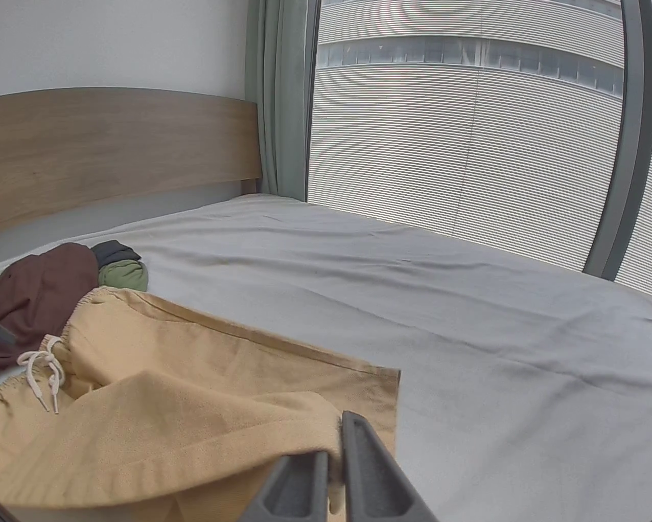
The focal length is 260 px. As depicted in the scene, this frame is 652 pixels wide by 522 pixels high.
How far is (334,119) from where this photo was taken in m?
1.181

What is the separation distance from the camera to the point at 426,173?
1047mm

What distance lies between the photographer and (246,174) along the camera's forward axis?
126.8 cm

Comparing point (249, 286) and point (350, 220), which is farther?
point (350, 220)

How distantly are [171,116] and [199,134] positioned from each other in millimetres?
146

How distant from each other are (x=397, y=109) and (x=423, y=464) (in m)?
1.199

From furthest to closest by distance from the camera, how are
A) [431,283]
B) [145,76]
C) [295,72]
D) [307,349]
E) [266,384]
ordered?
[295,72] → [145,76] → [431,283] → [307,349] → [266,384]

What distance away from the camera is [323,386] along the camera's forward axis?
27.4cm

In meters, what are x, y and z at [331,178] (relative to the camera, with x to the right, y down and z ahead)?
(0.025, -0.402, 1.272)

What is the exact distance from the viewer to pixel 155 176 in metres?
0.896

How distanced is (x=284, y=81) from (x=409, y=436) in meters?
1.344

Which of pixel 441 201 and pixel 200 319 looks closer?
pixel 200 319

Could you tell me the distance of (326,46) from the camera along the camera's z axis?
1107mm

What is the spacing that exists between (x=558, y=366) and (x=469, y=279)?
1.007ft

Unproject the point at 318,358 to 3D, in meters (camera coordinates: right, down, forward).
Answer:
(-0.010, 0.118, 0.312)

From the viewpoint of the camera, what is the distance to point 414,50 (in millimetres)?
922

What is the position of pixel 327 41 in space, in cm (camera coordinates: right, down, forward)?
(0.1, -108.2, 109.8)

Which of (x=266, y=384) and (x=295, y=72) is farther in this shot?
(x=295, y=72)

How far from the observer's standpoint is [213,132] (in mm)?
1082

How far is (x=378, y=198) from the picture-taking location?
118.5 centimetres

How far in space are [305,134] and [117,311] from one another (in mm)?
1156

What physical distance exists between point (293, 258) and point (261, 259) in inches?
2.92

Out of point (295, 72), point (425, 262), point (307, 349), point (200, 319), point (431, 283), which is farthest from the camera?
point (295, 72)
